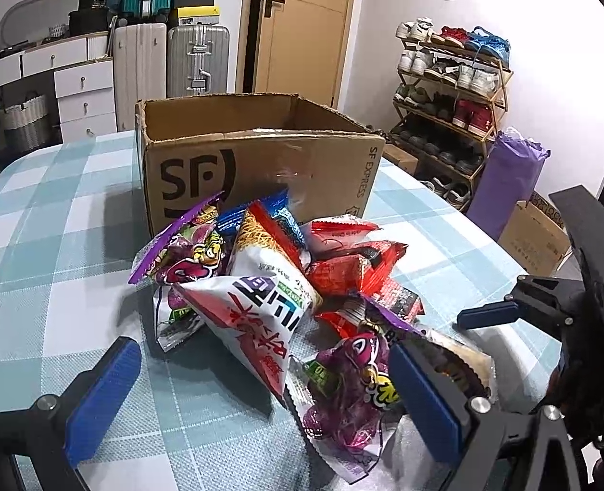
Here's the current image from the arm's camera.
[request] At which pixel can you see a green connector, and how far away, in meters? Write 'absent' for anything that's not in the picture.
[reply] absent
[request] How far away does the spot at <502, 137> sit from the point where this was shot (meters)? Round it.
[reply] 1.42 m
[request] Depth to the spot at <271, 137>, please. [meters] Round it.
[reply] 0.24 m
